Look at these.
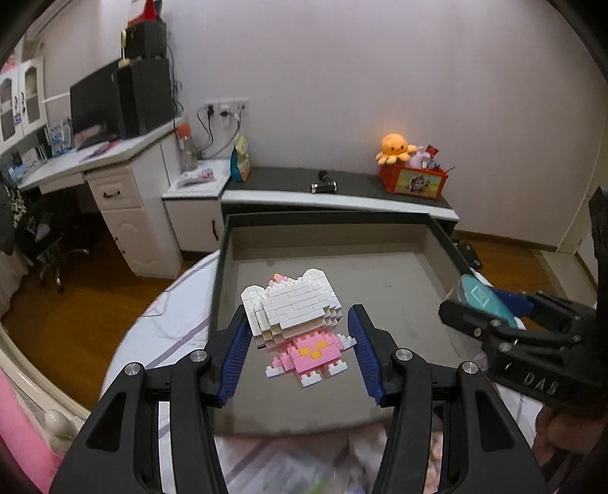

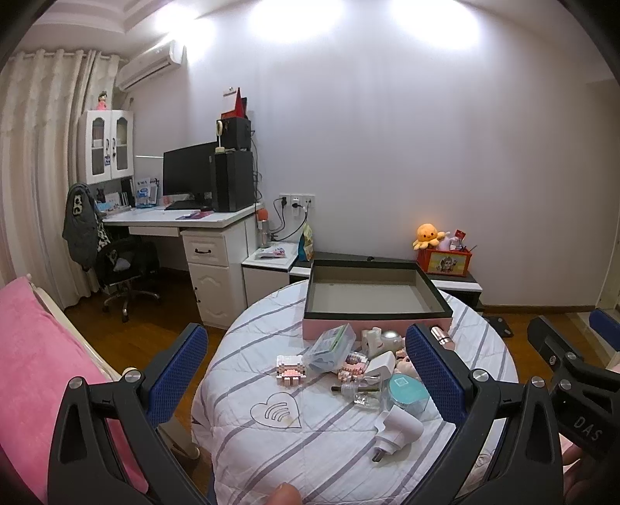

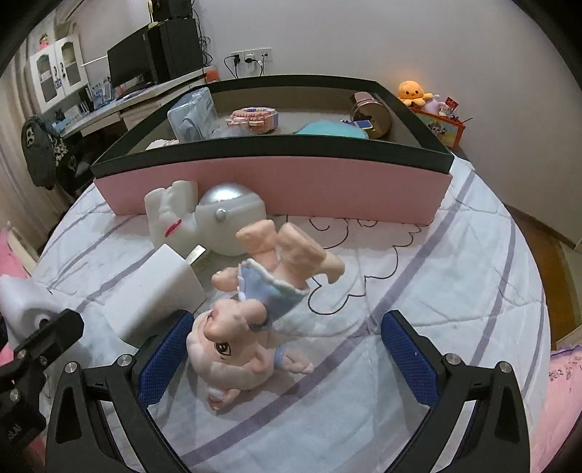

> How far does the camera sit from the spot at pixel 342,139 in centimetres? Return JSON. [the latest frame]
{"estimate_cm": 10.7}
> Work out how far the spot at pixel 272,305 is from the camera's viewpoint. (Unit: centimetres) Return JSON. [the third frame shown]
{"estimate_cm": 7.4}
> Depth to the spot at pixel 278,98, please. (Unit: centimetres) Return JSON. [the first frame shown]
{"estimate_cm": 99.5}
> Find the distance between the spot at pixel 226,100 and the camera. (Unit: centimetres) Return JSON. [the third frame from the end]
{"estimate_cm": 98.8}
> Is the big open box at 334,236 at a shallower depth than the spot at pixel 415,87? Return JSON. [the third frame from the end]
{"estimate": true}
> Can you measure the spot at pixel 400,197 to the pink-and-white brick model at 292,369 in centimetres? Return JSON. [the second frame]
{"estimate_cm": 138.3}
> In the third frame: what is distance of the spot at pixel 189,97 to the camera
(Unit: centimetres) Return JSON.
{"estimate_cm": 19.1}
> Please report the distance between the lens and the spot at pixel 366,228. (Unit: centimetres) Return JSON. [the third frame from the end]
{"estimate_cm": 30.7}
